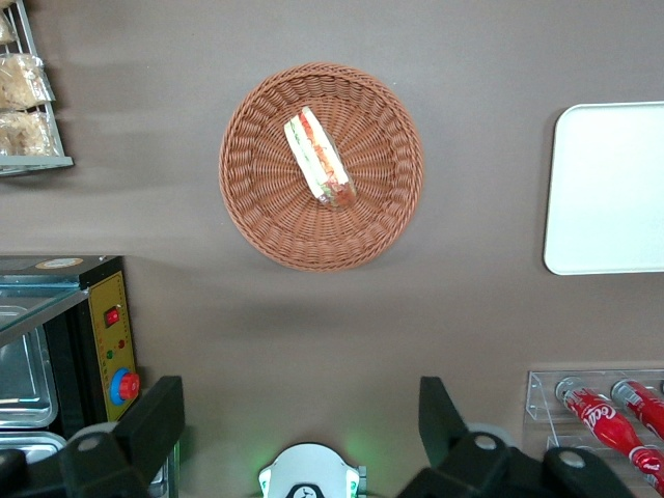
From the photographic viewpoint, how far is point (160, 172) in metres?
0.633

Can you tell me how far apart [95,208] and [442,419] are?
27.08 inches

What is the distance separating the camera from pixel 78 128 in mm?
619

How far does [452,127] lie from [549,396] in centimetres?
50.8

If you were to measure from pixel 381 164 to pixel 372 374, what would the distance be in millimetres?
364

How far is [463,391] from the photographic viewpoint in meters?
0.721

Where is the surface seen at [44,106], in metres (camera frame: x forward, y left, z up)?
(0.581, 0.422, 0.215)

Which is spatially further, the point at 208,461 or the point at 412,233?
the point at 208,461

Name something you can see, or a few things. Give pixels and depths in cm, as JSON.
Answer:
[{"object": "sandwich", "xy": [320, 158], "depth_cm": 52.6}, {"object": "basket", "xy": [259, 224], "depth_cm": 61.9}]

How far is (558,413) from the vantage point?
729mm

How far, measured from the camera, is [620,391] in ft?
2.293

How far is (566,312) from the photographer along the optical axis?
0.683 meters

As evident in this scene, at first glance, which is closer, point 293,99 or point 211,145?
point 293,99

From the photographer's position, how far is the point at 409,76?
1.957 ft

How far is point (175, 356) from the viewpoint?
710 millimetres

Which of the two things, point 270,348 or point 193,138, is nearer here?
point 193,138

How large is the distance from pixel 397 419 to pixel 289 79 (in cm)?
60.1

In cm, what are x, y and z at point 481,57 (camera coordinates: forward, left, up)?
(58.9, -21.7, 29.0)
